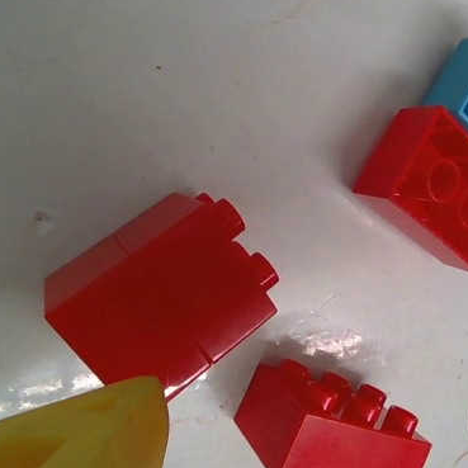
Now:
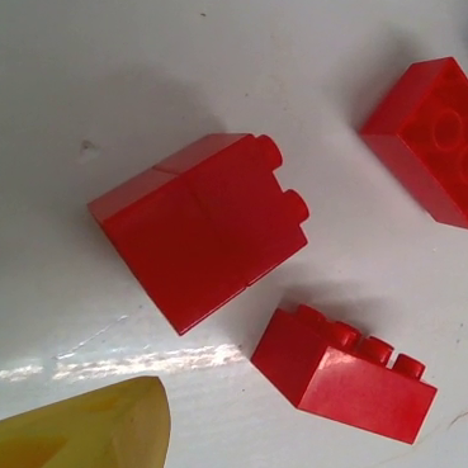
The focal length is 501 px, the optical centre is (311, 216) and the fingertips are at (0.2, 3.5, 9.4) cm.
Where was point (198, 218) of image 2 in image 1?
[152, 299]
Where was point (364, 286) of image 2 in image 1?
[355, 331]
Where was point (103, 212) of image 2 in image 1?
[50, 301]
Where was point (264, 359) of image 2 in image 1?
[246, 422]
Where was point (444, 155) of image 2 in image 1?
[442, 206]
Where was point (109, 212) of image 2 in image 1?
[55, 302]
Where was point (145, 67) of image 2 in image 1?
[98, 129]
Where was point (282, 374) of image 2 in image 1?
[262, 442]
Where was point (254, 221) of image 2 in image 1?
[215, 295]
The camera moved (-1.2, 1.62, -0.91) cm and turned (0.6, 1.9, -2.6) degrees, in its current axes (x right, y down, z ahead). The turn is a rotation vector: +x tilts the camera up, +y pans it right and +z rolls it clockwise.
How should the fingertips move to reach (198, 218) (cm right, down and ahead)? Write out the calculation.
Same point in image 1: (152, 299)
Lens distortion: small
With the camera's turn undone = (152, 299) rotated by (-0.6, -1.9, 2.6) degrees = (129, 298)
Shift in y = 298 - 218 = 80 px
Pixels from centre = 298 - 216 = 82 px
Depth = (focal length * move down - pixels from centre * move ahead) / shift = (501 * 1.62 - 82 * (-0.91)) / 80 = (811.62 - (-74.62)) / 80 = 886.24 / 80 = 11.1 cm
Right of the camera = (x - centre x) * depth / focal length = (198 - 311) * 11.1 / 501 = -2.5 cm
Down from the camera = (y - centre y) * depth / focal length = (218 - 216) * 11.1 / 501 = 0.0 cm
Offset = (right, down, depth) - fingertips = (-2.5, 0.0, 11.1) - (0.2, 3.5, 9.4) = (-2.7, -3.5, 1.7) cm
Would closing now pinch that exact spot? no
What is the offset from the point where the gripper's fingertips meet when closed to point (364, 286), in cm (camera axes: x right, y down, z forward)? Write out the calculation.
Same point in image 1: (355, 331)
Lens distortion: small
With the camera's turn undone = (355, 331) rotated by (-0.6, -1.9, 2.6) degrees = (333, 338)
Shift in y = 338 - 286 = 52 px
Pixels from centre = 338 - 216 = 122 px
Depth = (focal length * move down - pixels from centre * move ahead) / shift = (501 * 1.62 - 122 * (-0.91)) / 52 = (811.62 - (-111.02)) / 52 = 922.64 / 52 = 17.7 cm
Right of the camera = (x - centre x) * depth / focal length = (364 - 311) * 17.7 / 501 = 1.9 cm
Down from the camera = (y - centre y) * depth / focal length = (286 - 216) * 17.7 / 501 = 2.5 cm
Offset = (right, down, depth) - fingertips = (1.9, 2.5, 17.7) - (0.2, 3.5, 9.4) = (1.7, -1.0, 8.3) cm
Would closing now pinch that exact spot? no
